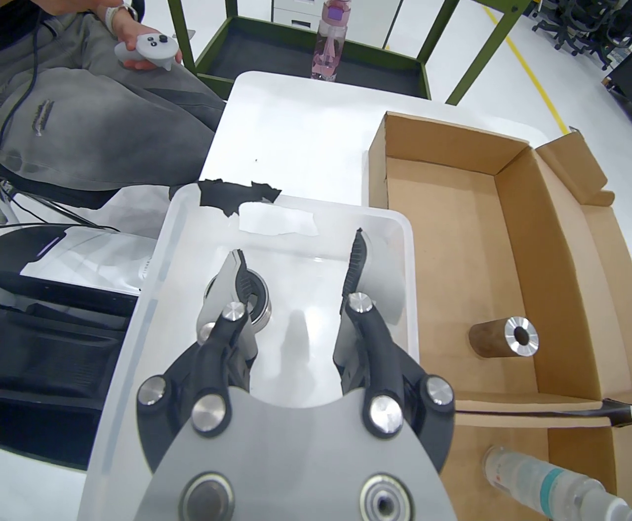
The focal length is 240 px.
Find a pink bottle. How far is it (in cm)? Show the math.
Position in the image: (329, 44)
Edges: (316, 36), (344, 41)
Span in the image = √((344 − 316)² + (41 − 36)²) = 28 px
Actual span ≈ 7.4 cm
Depth = focal length × actual span ÷ span in the image = 240 × 7.4 ÷ 28 = 63.4 cm
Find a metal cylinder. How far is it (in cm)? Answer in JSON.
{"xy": [504, 337], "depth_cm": 21.7}
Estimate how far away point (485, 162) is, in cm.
33.9
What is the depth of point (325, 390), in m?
0.233
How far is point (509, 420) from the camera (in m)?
0.173
